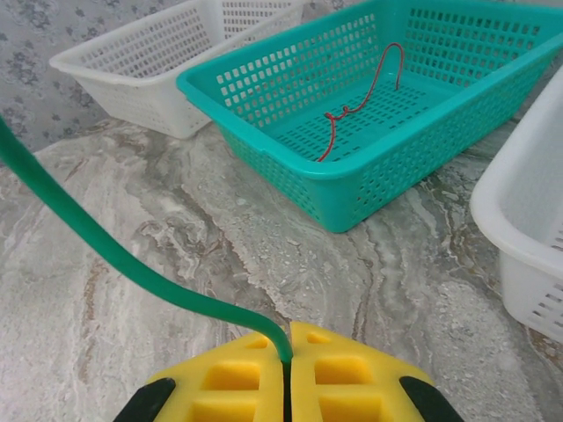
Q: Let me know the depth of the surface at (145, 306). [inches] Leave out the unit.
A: 11.3
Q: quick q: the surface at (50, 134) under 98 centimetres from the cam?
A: yes
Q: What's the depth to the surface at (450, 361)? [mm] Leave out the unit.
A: 220
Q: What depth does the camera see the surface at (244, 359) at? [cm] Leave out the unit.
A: 7.1
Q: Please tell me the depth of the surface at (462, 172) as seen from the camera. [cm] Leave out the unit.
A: 34.6
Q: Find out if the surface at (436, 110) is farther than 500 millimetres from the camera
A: no
